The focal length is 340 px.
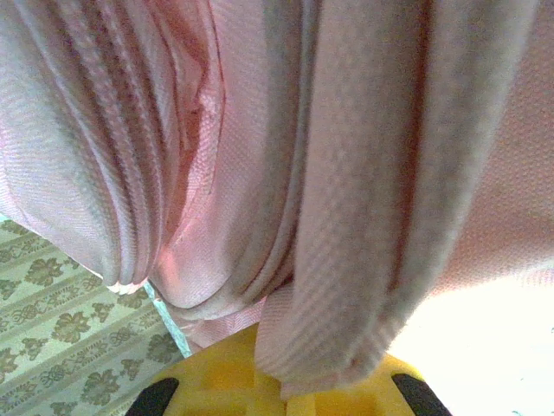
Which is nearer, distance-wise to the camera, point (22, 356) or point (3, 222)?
point (22, 356)

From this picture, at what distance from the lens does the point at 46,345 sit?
2.251 ft

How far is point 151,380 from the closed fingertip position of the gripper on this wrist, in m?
0.763

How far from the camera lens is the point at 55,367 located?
0.673 metres

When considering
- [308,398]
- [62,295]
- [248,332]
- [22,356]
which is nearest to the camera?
[308,398]

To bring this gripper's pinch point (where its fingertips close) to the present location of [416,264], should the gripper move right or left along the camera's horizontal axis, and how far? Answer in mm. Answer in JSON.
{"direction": "right", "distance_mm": 22}

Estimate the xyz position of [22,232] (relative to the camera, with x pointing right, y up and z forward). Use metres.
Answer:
(-0.593, -0.057, 0.770)

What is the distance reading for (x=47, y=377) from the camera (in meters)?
0.662

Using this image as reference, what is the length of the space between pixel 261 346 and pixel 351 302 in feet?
0.081

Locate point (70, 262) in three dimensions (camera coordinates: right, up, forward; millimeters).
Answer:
(-485, -126, 777)

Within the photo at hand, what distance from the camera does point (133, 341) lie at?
745mm

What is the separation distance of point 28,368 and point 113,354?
0.498 ft

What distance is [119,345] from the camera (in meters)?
0.731

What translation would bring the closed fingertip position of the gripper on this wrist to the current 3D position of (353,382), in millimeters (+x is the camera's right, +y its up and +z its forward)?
(12, 5, -34)

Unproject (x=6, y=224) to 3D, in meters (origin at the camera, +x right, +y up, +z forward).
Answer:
(-0.627, -0.037, 0.767)

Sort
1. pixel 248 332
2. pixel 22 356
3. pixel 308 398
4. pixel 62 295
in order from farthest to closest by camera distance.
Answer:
pixel 62 295 > pixel 22 356 > pixel 248 332 > pixel 308 398

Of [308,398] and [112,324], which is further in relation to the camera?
[112,324]

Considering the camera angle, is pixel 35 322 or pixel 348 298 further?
pixel 35 322

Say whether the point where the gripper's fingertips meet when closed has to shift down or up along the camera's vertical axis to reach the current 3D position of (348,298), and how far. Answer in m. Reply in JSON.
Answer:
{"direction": "up", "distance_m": 0.020}

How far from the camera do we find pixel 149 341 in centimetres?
75.5

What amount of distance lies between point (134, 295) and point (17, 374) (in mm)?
249

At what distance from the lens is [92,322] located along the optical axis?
28.87 inches

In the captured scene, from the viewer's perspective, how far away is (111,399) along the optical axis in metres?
0.680

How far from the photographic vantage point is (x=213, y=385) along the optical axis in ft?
0.216

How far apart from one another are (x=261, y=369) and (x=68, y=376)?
79.9 cm

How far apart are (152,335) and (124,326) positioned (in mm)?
66

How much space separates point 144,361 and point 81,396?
4.99 inches
